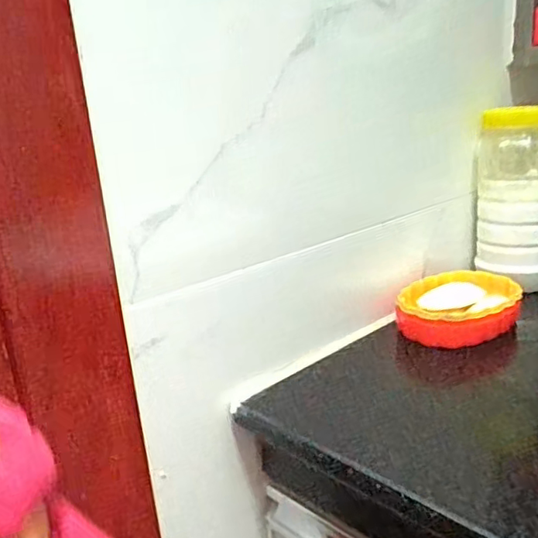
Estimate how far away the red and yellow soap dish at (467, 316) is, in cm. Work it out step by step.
Edge pixels: (394, 309), (521, 309)
True span ≈ 10.9 cm
Span in the image = 521 - 394 = 127 px
Focal length ≈ 590 px
Depth = focal length · true span / span in the image = 590 · 10.9 / 127 = 50.6 cm
